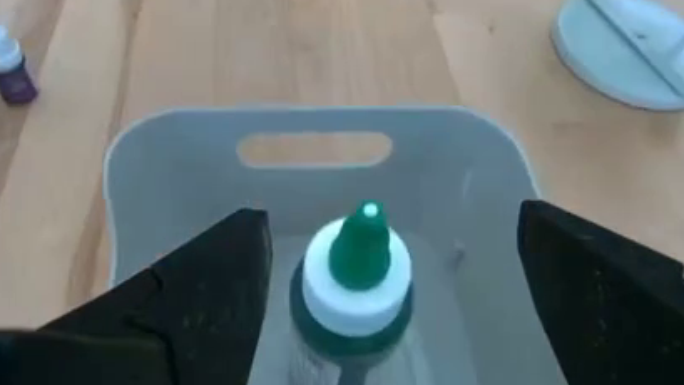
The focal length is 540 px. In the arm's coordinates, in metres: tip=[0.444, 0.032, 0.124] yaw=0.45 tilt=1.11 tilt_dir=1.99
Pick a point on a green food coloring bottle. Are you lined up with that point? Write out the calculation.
Green food coloring bottle: at (352, 302)
Going straight down, the gripper lands at: (388, 264)
Error right in the image ≈ -0.007 m
Error up in the image ≈ -0.003 m
Image right, in the arm's axes = (cos(yaw), sin(yaw)) = (cos(0.45), sin(0.45)) = (0.900, 0.435)
Image up, in the arm's axes = (-sin(yaw), cos(yaw)) = (-0.435, 0.900)
Move = error right × image right + error up × image up = -0.007 × (0.900, 0.435) + (-0.003) × (-0.435, 0.900) = (-0.005, -0.006) m
Goal = tip + move = (0.444, 0.032) + (-0.005, -0.006) = (0.439, 0.026) m
Distance to move = √((-0.005)² + (-0.006)²) = 0.008 m
Lined up (within 0.02 m)? 0.008 < 0.02, so yes
